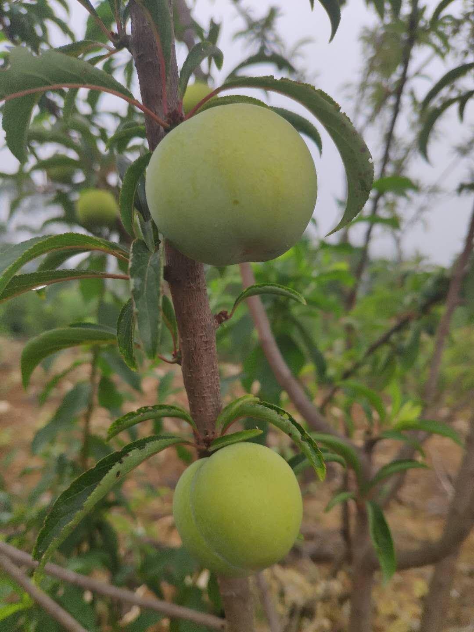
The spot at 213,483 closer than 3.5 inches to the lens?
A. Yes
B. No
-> B
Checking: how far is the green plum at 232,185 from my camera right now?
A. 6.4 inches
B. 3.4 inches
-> A
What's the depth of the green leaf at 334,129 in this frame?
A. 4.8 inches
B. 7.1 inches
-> B
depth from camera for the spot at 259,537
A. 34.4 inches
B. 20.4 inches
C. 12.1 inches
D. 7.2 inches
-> D
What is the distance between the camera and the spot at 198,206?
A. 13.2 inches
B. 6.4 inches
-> B
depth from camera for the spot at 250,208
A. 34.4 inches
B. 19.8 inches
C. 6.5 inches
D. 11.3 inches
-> C
